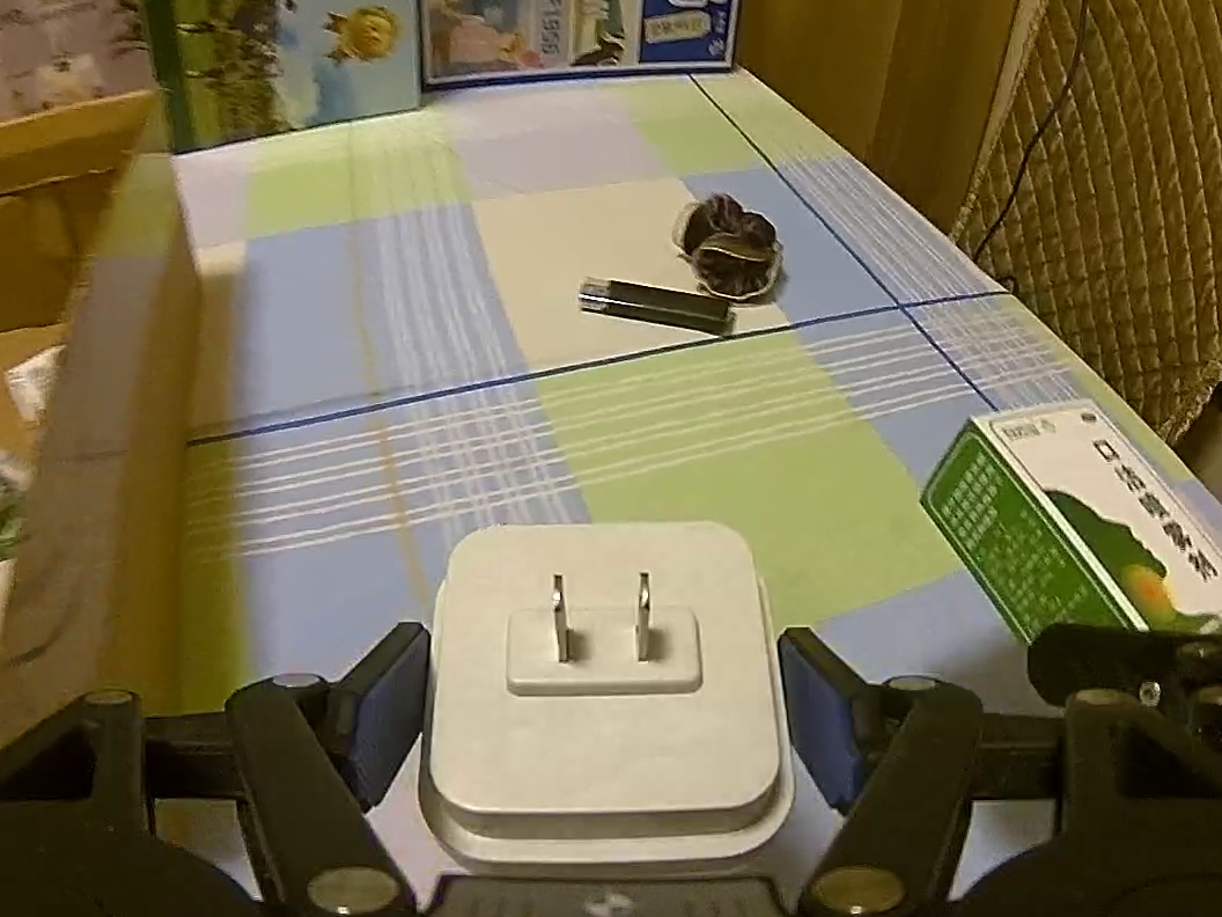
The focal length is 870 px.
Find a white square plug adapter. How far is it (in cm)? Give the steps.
Position in the image: (601, 725)
Opposite edges: (430, 700), (782, 694)
Span in pixels = sqrt((782 - 430)^2 + (700 - 694)^2) = 352 px
Actual span ≈ 5.4 cm
Distance = focal length * actual span / span in pixels = 870 * 5.4 / 352 = 13.3 cm
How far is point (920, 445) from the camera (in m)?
0.40
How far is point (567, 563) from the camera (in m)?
0.15
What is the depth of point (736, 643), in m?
0.14
